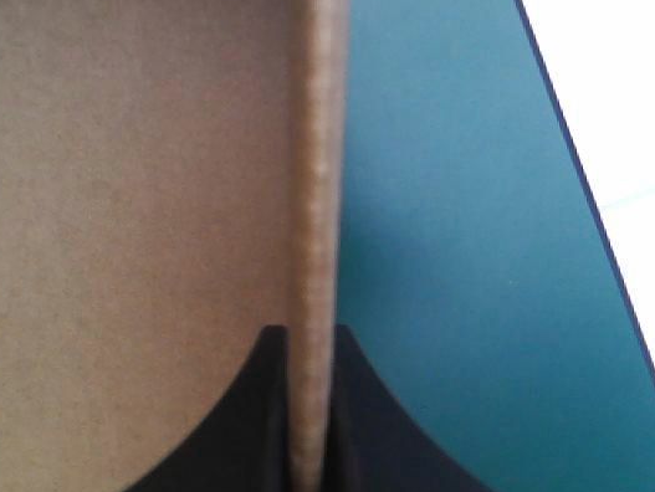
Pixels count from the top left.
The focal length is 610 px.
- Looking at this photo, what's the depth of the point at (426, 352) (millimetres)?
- about 217 millimeters
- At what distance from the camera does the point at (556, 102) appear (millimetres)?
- about 208 millimeters
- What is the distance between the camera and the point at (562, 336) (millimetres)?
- about 218 millimeters
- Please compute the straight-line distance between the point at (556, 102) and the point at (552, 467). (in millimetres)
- about 126 millimeters
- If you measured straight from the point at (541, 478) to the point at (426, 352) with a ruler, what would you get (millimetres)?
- about 60 millimeters
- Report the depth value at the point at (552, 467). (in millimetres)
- about 224 millimeters
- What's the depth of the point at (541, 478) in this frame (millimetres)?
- about 225 millimeters
